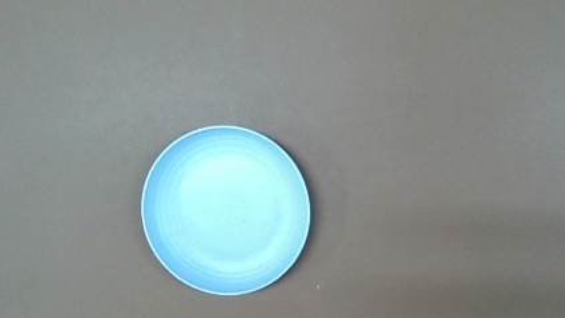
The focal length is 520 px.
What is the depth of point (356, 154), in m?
0.617
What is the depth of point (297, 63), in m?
0.605
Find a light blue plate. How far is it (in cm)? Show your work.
Pixel: (226, 204)
Edge pixels: (141, 210), (309, 210)
Apparent size = 309 - 141 = 168 px
Physical size ≈ 19.8 cm
Depth = focal length * physical size / apparent size = 520 * 19.8 / 168 = 61.3 cm
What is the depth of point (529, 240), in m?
0.623
